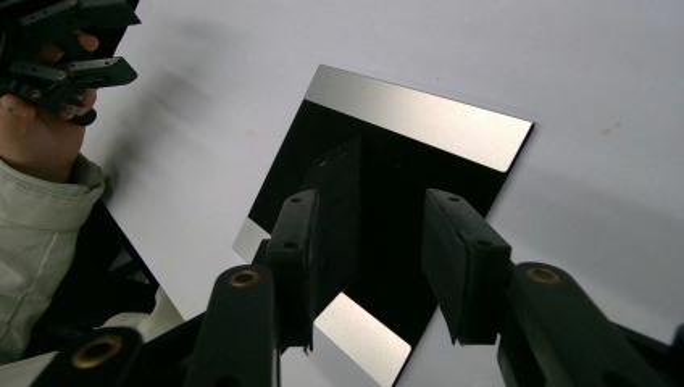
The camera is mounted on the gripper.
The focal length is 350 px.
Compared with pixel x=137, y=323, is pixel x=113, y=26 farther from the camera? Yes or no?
No
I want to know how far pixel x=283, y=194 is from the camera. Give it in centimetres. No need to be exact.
Roughly 26 cm
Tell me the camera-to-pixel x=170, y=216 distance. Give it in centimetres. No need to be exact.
Roughly 34 cm
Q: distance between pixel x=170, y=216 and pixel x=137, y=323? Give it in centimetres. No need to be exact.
Roughly 12 cm
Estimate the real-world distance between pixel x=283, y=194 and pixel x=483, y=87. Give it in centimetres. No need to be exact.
Roughly 15 cm
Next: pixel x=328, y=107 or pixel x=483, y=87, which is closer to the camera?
Pixel x=483, y=87
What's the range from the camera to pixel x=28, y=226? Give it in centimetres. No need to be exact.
Roughly 38 cm
